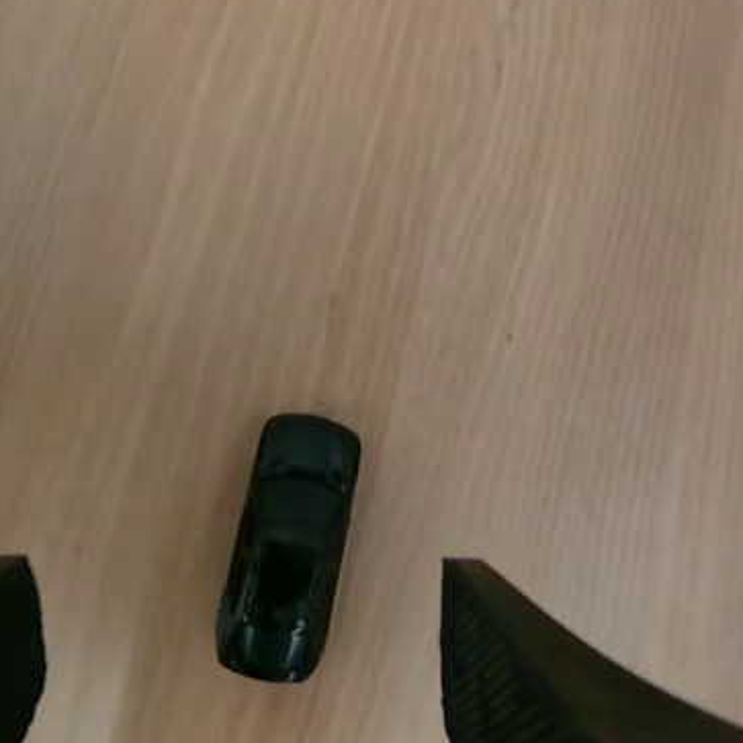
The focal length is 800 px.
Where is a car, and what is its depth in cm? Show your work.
Location: (289, 547)
Edges: (260, 678), (318, 416)
Span in the image = sqrt((318 - 260)^2 + (678 - 416)^2) = 268 px
Actual span ≈ 6.7 cm
Distance = focal length * actual span / span in the image = 800 * 6.7 / 268 = 20.0 cm
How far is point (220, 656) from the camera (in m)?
0.196
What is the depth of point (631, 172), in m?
0.246
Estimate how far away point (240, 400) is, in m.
0.224
